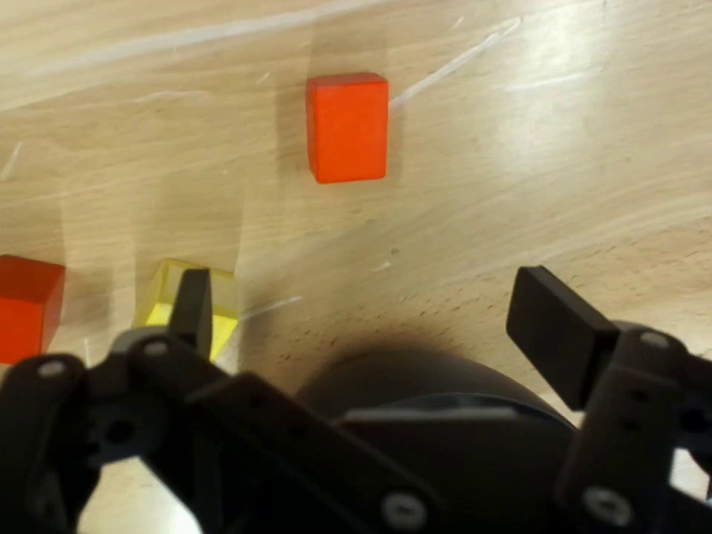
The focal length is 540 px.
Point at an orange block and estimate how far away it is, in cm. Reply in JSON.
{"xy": [18, 291], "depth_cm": 21.6}
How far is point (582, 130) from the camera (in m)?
0.23
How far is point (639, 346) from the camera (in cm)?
11.4
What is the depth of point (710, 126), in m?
0.24
